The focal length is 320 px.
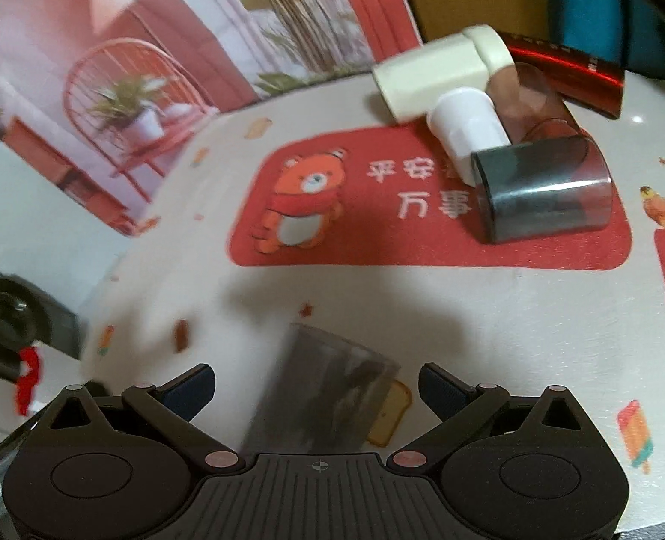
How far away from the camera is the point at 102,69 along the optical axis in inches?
19.50

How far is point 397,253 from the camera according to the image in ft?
0.780

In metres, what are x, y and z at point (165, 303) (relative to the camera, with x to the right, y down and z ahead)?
(-0.185, 0.035, 0.319)

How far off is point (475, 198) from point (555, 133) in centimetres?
8.7

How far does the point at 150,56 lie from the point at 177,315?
0.612m

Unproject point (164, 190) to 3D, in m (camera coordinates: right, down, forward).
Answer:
(-0.276, -0.135, 0.467)

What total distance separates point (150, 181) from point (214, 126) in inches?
19.49

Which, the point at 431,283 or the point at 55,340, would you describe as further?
the point at 55,340

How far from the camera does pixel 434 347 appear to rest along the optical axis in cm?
19.3

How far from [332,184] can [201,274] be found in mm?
163

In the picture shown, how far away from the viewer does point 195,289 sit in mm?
308

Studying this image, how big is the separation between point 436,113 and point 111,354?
43.7cm

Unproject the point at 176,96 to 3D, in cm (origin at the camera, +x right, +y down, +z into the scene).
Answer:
(-36.3, -42.0, 61.4)

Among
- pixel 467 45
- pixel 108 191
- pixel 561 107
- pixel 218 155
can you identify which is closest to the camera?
pixel 561 107

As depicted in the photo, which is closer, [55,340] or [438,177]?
[438,177]

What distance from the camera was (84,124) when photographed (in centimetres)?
62.0

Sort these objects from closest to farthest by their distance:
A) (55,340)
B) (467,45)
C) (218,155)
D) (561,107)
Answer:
(561,107) < (467,45) < (218,155) < (55,340)

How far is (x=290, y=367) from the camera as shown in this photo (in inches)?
8.84

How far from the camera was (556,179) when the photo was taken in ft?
0.509

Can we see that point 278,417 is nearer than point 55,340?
Yes

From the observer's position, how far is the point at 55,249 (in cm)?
105.5

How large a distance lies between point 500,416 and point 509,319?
0.127 metres

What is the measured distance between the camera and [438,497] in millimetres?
43
